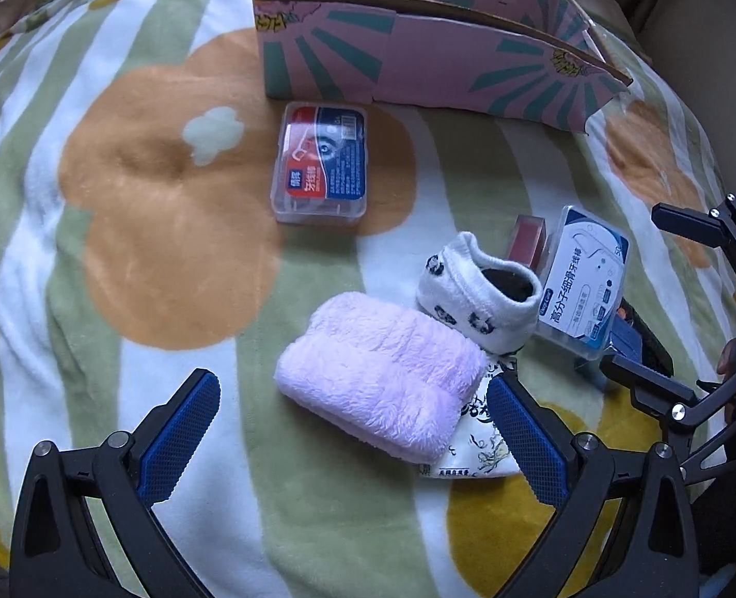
Query: Please verify whether the lens is less than 5.7 centimeters from the surface at 141,388.
Result: no
Query: Please verify whether the lens is less than 10 centimeters from the surface at 290,132.
Result: no
Query: Please verify whether the lens is less than 9 centimeters from the surface at 341,288.
Result: no
Query: Please verify whether the lens is less than 40 centimeters from the surface at 559,352.
Result: yes
Query: Please verify whether the lens is less than 6.2 centimeters from the surface at 422,499.
Result: no
Query: Please verify whether the lens is less than 30 centimeters from the surface at 584,262.
Result: yes
Query: How far is the surface at 275,64 from me, looking through this camera? Use cm.
Result: 16.8 centimeters
Query: distance from the surface at 290,132 to the surface at 341,288? Use cm.
Result: 9.5 centimeters
